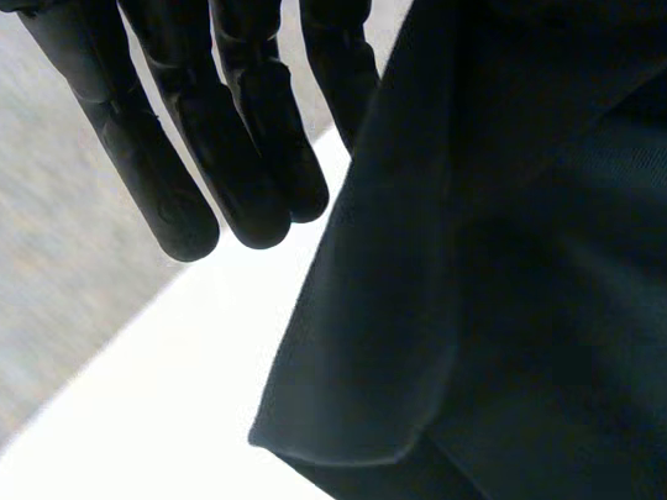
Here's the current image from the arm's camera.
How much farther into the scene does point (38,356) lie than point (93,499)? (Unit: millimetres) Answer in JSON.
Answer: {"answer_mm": 190}
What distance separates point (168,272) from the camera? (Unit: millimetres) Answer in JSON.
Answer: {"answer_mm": 666}
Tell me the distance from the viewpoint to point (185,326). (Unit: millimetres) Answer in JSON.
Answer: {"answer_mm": 540}
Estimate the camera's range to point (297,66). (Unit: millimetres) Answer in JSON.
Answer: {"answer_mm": 694}
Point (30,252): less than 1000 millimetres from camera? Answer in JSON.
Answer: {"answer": true}
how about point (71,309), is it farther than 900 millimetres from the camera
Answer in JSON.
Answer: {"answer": false}
